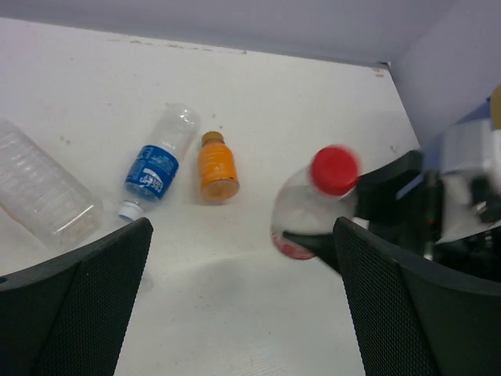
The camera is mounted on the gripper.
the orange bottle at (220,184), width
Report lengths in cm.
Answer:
roughly 5.9 cm
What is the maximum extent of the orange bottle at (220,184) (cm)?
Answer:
around 12.3 cm
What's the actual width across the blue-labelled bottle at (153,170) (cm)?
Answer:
I'd estimate 6.1 cm.
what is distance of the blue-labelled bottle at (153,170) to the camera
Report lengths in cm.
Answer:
44.7 cm or so.
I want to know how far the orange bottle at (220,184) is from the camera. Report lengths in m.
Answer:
I'd say 0.479 m.
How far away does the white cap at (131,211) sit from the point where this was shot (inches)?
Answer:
The white cap at (131,211) sits about 17.0 in away.
